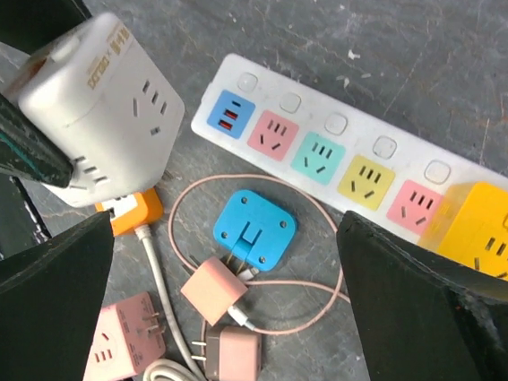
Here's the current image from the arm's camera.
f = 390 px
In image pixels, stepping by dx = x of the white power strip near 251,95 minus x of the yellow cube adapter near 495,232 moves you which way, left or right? Left
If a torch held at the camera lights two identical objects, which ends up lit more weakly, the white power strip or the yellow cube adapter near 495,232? The white power strip
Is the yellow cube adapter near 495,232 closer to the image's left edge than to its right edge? No
